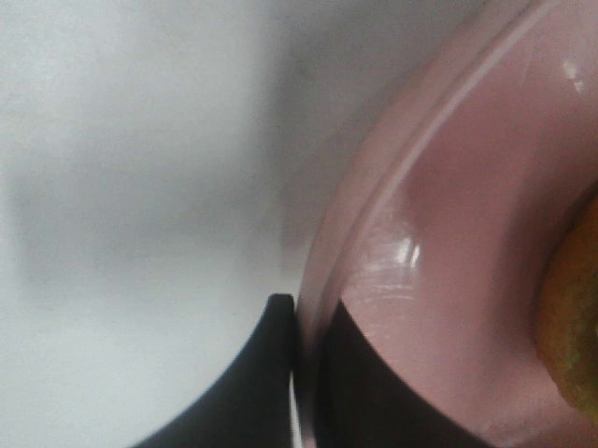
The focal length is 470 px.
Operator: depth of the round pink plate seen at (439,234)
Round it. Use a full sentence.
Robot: The z-distance from the camera to the round pink plate seen at (439,234) is 5 inches.
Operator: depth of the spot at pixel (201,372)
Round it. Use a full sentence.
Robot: The z-distance from the camera to the spot at pixel (201,372) is 6 inches.
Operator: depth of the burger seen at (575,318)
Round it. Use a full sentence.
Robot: The z-distance from the camera to the burger seen at (575,318) is 5 inches.
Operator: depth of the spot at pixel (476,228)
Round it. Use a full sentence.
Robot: The z-distance from the camera to the spot at pixel (476,228) is 5 inches.
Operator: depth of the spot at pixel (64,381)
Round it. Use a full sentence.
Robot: The z-distance from the camera to the spot at pixel (64,381) is 6 inches.
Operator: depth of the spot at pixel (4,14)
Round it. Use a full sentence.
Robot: The z-distance from the camera to the spot at pixel (4,14) is 4 inches.
